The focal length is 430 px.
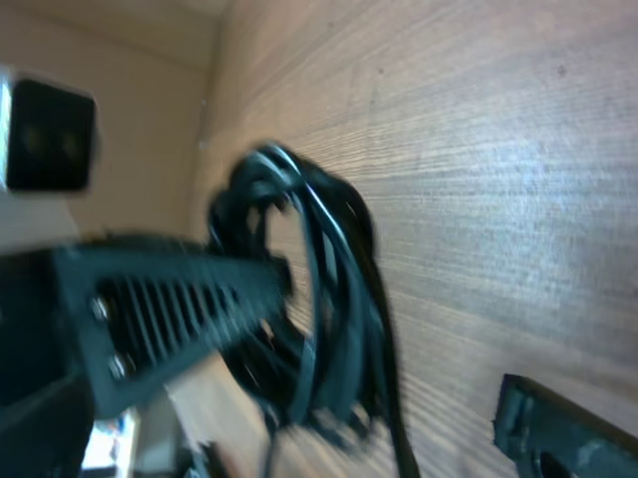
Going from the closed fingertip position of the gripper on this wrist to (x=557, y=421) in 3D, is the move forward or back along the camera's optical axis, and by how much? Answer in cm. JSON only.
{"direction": "back", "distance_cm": 1.7}

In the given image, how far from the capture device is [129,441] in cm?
198.2

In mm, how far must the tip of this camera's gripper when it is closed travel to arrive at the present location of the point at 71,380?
47

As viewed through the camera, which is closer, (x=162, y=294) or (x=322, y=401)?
(x=322, y=401)

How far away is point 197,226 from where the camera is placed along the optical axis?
81.6cm

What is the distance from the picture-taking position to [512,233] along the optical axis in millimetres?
218

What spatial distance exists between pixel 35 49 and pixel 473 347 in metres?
0.903

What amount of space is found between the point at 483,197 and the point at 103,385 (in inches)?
7.89

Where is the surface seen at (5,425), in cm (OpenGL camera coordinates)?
(-5.0, -3.0, -6.6)

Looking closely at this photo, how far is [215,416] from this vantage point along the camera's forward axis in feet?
1.887

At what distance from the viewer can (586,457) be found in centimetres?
7.0

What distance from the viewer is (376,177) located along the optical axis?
1.067ft

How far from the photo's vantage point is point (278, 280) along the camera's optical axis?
0.472 feet

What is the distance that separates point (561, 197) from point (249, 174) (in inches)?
5.75

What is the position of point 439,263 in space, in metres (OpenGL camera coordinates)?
(0.071, -0.014, -0.258)

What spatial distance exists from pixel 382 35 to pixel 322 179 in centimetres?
28.2

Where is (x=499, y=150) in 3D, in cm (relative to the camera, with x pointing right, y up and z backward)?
(9.5, 4.7, -23.2)

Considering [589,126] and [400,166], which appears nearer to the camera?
[589,126]

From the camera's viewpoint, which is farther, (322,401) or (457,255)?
(457,255)

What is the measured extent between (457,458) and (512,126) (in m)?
0.175

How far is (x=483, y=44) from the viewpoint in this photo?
0.251 metres

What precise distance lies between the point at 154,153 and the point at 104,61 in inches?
7.71

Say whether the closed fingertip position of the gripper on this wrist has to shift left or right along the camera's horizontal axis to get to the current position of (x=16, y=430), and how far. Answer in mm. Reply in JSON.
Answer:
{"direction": "left", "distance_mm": 45}

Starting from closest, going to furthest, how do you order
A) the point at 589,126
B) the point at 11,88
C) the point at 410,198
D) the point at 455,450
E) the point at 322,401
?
the point at 322,401
the point at 11,88
the point at 589,126
the point at 455,450
the point at 410,198

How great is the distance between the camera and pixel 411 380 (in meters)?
0.265

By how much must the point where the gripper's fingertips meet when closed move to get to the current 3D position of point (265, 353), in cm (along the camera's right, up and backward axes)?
(-1.4, -0.4, -4.9)

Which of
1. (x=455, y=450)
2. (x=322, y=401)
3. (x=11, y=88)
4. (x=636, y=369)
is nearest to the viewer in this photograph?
(x=322, y=401)
